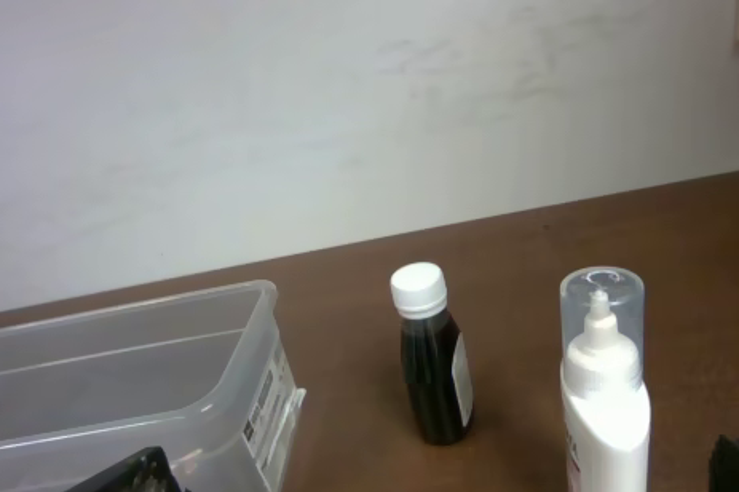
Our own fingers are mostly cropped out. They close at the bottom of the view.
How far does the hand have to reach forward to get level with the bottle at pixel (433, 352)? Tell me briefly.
0.182 metres from the fingertips.

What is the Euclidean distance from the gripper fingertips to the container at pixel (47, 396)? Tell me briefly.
0.428 metres in a straight line.

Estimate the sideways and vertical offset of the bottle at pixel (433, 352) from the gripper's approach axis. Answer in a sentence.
To line the gripper up with the bottle at pixel (433, 352) in its own frame, it should move 0.006 metres to the right and 0.086 metres down.

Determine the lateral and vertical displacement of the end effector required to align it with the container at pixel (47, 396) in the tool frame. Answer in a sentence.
You'd move 0.295 metres to the left and 0.176 metres down.

